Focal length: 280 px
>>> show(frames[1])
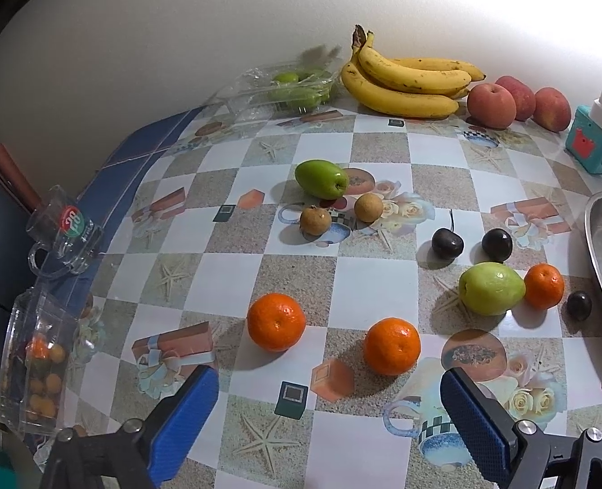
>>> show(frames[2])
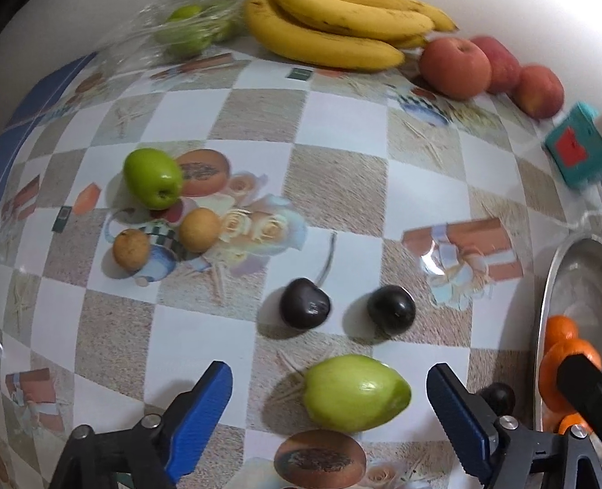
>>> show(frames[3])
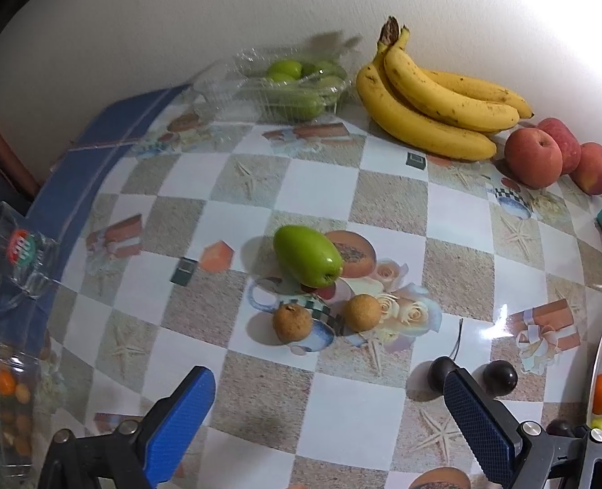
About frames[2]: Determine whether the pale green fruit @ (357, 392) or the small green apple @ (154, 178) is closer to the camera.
Going with the pale green fruit.

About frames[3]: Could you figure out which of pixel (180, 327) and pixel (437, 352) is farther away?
Pixel (180, 327) is the farther one.

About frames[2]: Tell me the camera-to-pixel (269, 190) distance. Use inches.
The depth is 7.0 inches.

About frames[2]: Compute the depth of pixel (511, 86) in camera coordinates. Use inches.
Pixel (511, 86) sits about 8.5 inches away.

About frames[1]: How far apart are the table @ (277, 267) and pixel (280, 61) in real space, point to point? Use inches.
Straight line: 16.5 inches.

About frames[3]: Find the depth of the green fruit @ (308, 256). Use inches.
7.2 inches or so.

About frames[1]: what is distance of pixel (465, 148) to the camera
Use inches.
That's 10.9 inches.

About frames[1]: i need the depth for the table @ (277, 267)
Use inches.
Approximately 9.3 inches.

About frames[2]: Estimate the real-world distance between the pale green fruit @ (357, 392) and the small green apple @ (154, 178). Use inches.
Approximately 6.3 inches.

